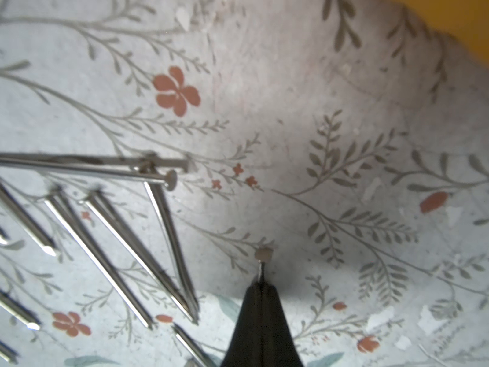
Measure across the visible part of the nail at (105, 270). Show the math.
Physical size ≈ 7.2 cm
Opposite edges: (49, 193), (146, 327)
Apparent size = √((146 − 49)² + (327 − 193)²) = 165 px
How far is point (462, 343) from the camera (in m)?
0.111
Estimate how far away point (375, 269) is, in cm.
9.4
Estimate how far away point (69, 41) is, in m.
0.063
